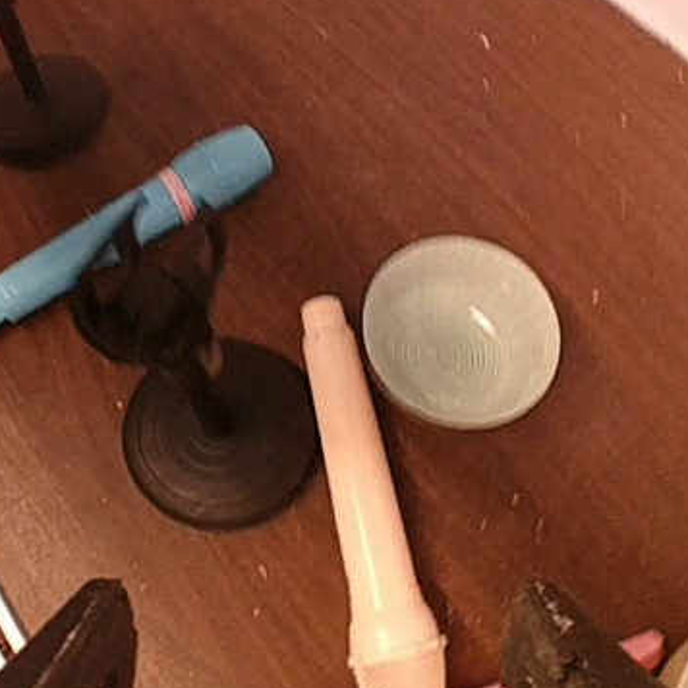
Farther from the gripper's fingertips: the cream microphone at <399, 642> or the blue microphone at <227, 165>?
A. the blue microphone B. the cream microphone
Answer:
A
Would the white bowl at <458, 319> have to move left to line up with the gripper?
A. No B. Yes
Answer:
B
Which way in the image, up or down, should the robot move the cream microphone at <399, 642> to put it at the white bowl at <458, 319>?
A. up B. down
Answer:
A
